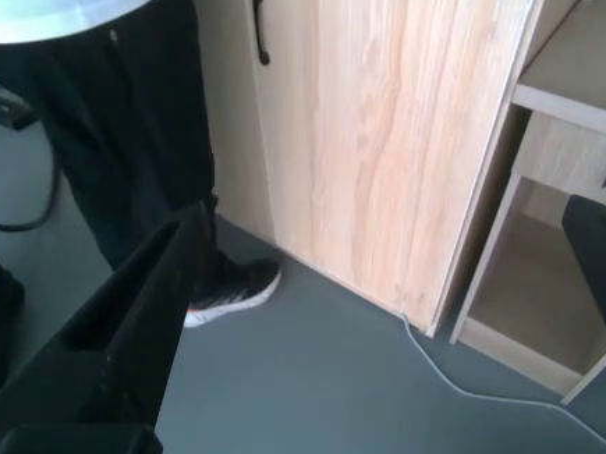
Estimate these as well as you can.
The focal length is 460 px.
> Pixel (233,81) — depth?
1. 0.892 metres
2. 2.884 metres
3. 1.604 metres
1
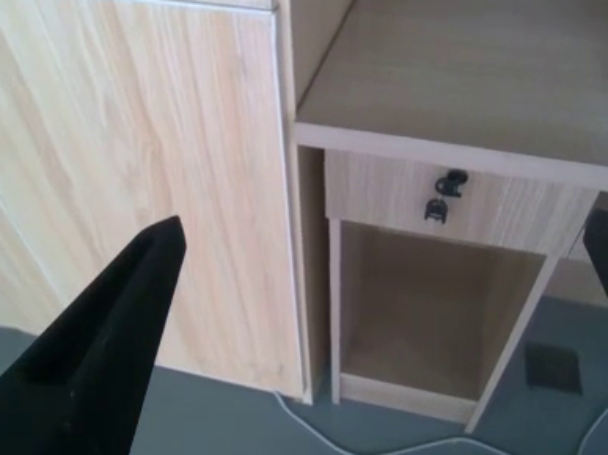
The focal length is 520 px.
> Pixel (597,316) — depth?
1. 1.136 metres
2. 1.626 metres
1
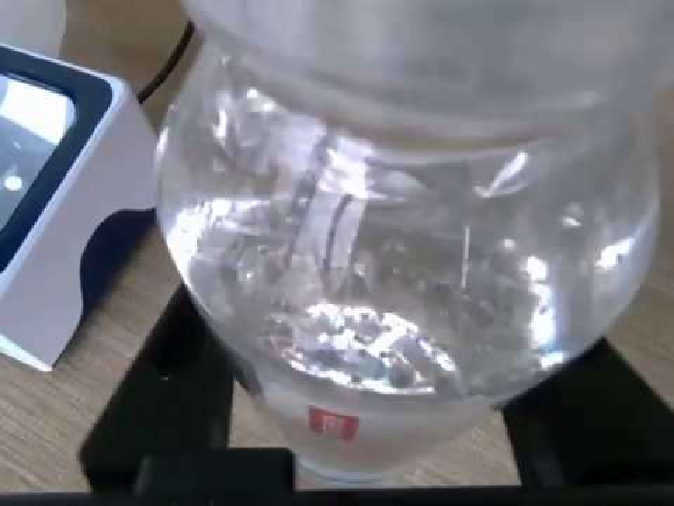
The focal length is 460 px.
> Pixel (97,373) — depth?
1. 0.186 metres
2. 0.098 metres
1
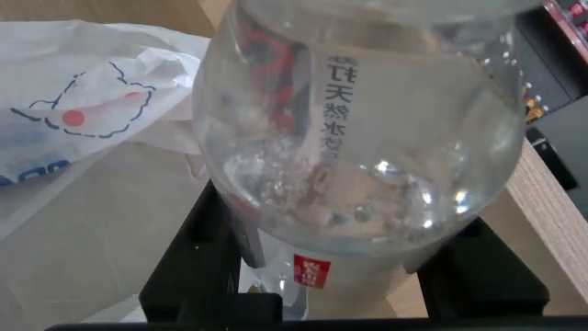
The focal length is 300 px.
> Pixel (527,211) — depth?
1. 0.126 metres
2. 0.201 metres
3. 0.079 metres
2
